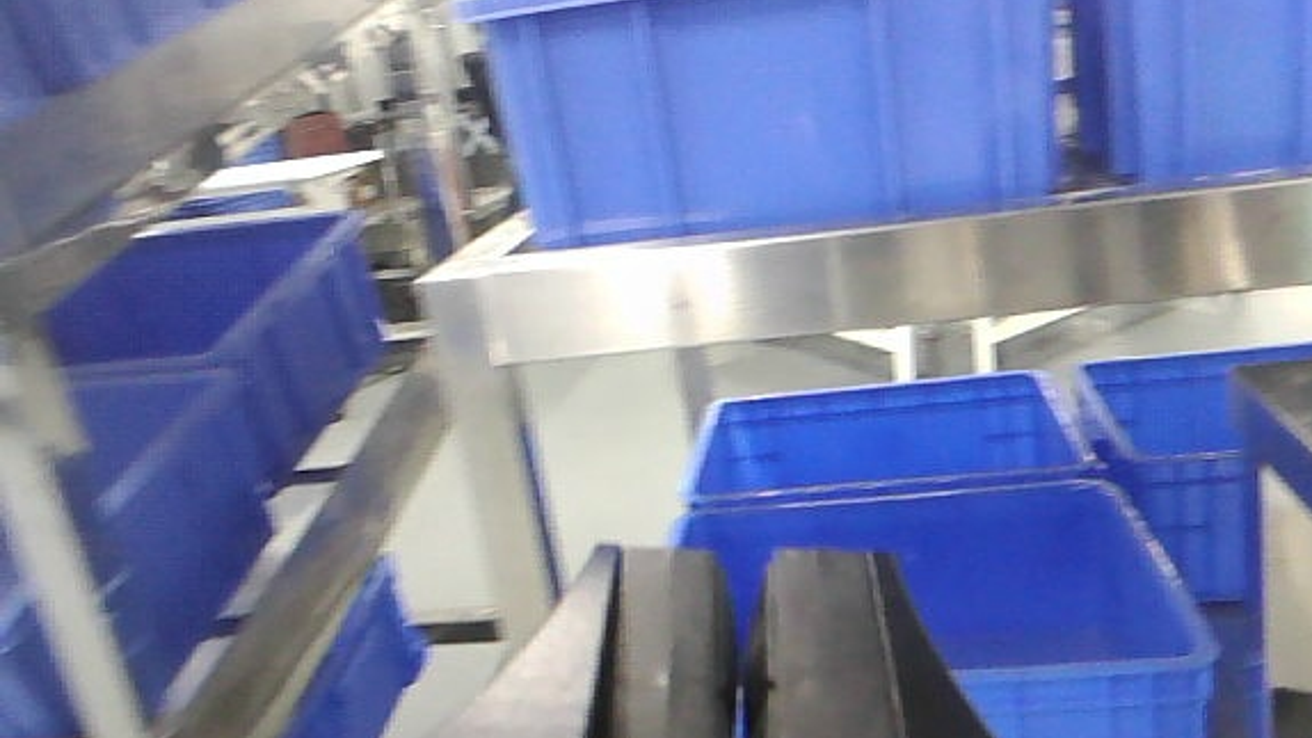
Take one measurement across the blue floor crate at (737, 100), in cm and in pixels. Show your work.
Physical size ≈ 32.1 cm
Opposite edges: (508, 134), (1050, 54)
Size in pixels = sqrt((1050 - 508)^2 + (134 - 54)^2) = 548 px
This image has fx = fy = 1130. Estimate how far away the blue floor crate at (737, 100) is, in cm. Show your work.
Distance = focal length * physical size / size in pixels = 1130 * 32.1 / 548 = 66.2 cm
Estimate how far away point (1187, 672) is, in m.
0.785
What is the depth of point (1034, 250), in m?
0.631
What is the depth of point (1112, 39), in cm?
67.3
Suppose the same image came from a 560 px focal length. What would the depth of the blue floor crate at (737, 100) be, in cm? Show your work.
Distance = focal length * physical size / size in pixels = 560 * 32.1 / 548 = 32.8 cm
